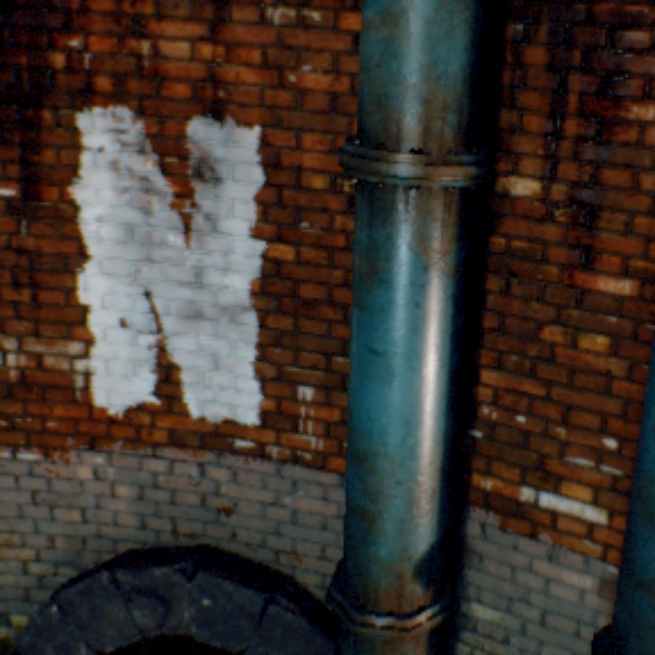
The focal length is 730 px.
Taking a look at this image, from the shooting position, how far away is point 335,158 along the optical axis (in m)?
3.43

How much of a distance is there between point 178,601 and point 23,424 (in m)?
1.28

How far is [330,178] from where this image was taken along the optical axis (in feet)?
11.4

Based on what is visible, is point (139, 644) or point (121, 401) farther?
point (139, 644)

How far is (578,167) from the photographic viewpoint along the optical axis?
2.86 m

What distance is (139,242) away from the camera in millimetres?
3942

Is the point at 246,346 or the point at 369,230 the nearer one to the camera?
the point at 369,230

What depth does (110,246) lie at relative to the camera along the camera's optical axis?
13.1 feet

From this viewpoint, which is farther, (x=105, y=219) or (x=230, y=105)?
(x=105, y=219)

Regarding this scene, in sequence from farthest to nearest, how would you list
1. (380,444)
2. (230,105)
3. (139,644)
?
(139,644) → (230,105) → (380,444)

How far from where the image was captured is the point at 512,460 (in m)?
3.44

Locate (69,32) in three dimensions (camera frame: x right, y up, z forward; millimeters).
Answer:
(-1181, 1411, 3683)

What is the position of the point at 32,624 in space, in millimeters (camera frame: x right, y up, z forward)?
(-1578, -1642, 4739)

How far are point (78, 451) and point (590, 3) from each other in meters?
3.54

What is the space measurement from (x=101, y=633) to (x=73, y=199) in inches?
95.5

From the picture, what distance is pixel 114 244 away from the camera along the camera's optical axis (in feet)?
13.1

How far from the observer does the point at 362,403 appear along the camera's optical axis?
3.07m

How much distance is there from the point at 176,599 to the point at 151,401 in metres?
1.08

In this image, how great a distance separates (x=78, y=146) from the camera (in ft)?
12.7

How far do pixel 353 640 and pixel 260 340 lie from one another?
149 cm

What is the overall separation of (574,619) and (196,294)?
8.13 ft

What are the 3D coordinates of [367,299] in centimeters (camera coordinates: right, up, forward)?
(17, 12, 291)

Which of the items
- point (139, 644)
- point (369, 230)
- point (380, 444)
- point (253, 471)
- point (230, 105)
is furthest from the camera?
point (139, 644)
